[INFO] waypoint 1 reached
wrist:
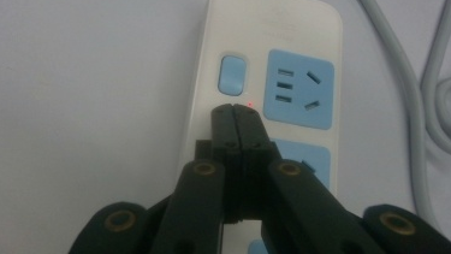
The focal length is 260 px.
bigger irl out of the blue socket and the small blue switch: the blue socket
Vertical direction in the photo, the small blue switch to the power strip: up.
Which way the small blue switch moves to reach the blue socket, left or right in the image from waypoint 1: right.
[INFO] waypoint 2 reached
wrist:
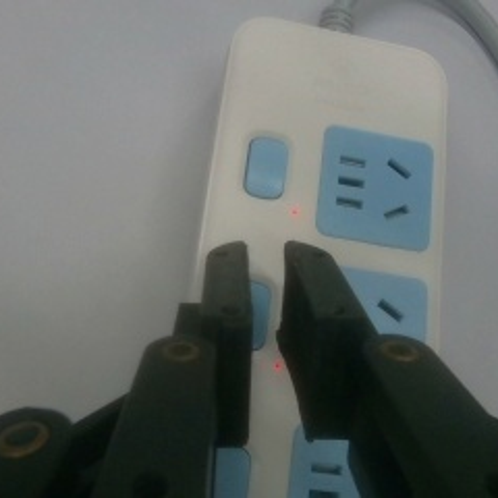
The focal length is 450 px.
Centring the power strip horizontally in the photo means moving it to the left.
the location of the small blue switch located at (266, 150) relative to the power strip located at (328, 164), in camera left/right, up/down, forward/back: 1.8 centimeters to the left, 0.4 centimeters up and 0.1 centimeters back
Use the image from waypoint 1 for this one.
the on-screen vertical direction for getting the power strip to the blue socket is down
